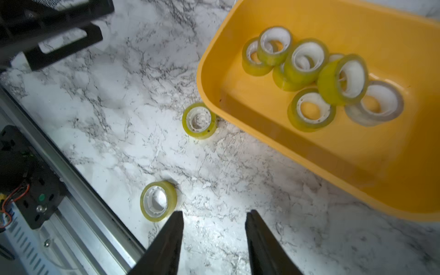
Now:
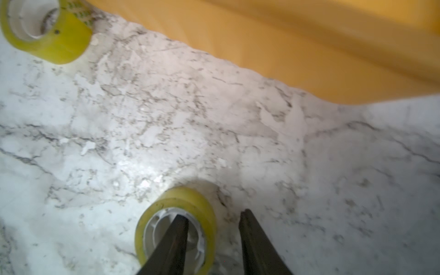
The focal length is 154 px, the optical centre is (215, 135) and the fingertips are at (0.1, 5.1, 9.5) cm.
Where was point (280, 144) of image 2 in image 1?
[314, 205]
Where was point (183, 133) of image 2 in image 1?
[259, 188]
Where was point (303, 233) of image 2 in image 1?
[325, 261]
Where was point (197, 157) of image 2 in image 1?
[266, 203]
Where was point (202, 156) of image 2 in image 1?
[269, 203]
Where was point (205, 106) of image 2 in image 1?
[273, 176]
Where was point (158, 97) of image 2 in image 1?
[247, 166]
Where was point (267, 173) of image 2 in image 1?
[305, 220]
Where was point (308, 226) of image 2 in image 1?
[328, 257]
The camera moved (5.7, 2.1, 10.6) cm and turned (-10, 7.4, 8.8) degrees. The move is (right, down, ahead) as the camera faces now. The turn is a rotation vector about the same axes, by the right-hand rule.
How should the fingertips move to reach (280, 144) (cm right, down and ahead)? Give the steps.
In image 1: (314, 205)
Lens distortion: small, but non-square pixels can throw off triangulation
Estimated depth: about 9.8 cm
Right of the camera = (x - centre x) * depth / focal length = (280 - 215) * 9.8 / 154 = 4.1 cm
Down from the camera = (y - centre y) * depth / focal length = (144 - 135) * 9.8 / 154 = 0.6 cm
Offset = (right, down, depth) - fingertips = (4.1, 0.6, 9.8) - (0.1, 5.1, 9.5) = (4.0, -4.5, 0.3) cm
Between the fingers? no
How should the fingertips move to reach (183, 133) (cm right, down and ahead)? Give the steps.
In image 1: (259, 188)
Lens distortion: small
Corrected for the turn = (259, 188) rotated by (10, -7.4, -8.8) degrees = (242, 153)
Shift in x = 242 - 183 = 59 px
Pixels from centre = 242 - 215 = 27 px
Depth = (focal length * move right - pixels from centre * move ahead) / shift = (154 * 5.7 - 27 * 10.6) / 59 = (877.8 - 286.2) / 59 = 591.6 / 59 = 10.0 cm
Right of the camera = (x - centre x) * depth / focal length = (183 - 215) * 10.0 / 154 = -2.1 cm
Down from the camera = (y - centre y) * depth / focal length = (133 - 135) * 10.0 / 154 = -0.1 cm
Offset = (right, down, depth) - fingertips = (-2.1, -0.1, 10.0) - (0.1, 5.1, 9.5) = (-2.2, -5.2, 0.5) cm
Between the fingers? no
